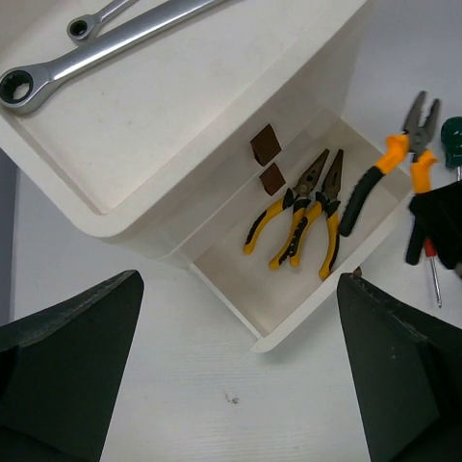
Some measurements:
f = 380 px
In the wrist camera image, does the silver ratchet wrench seen at column 23, row 89 need to be moved right or left to be at the white drawer box seen at column 139, row 151?
1) left 2) right
-> 2
Does forward motion of 9.9 cm put the gripper's fingertips on the far side of the point level with the silver ratchet wrench seen at column 23, row 89?
1) No 2) Yes
-> 1
